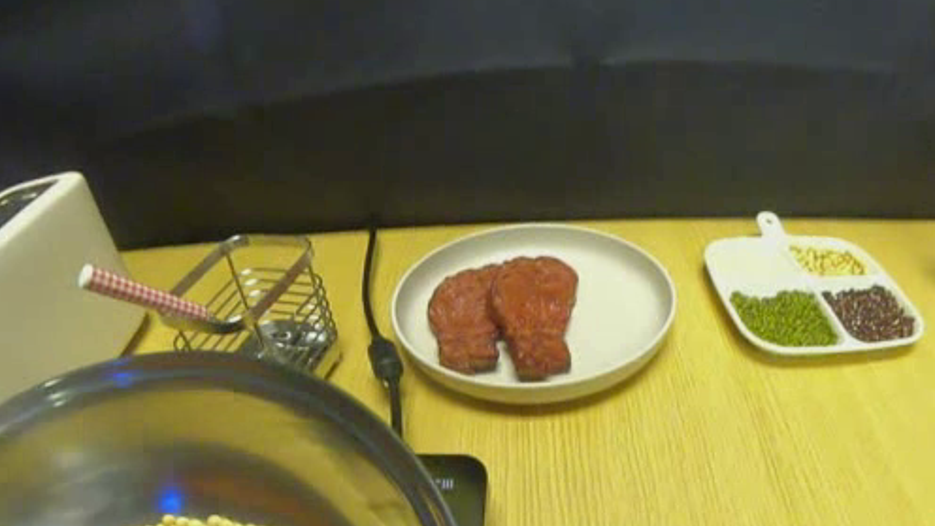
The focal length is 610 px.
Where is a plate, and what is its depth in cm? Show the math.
Pixel: (619, 328)
Opposite edges: (391, 314), (673, 314)
Size in the image = 673 − 391 = 282 px
Actual size ≈ 20.4 cm
Distance from the camera = focal length × actual size ÷ size in the image = 610 × 20.4 ÷ 282 = 44.1 cm
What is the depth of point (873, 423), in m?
0.34
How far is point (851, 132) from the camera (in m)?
0.49
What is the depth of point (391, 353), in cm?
38.6
